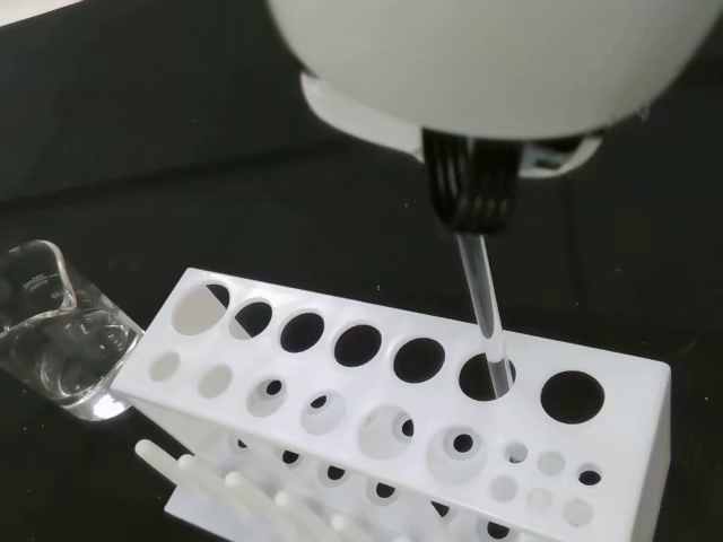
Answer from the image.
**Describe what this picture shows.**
A gripper with black fingers holds a clear tube over a hole in a white plastic rack, with a glass beaker of clear liquid to the left on a dark surface.

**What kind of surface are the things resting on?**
They are on a dark, nearly black, smooth surface.

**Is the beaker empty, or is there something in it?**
The beaker has some clear liquid in it.

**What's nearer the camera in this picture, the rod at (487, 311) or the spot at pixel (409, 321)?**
The rod at (487, 311).

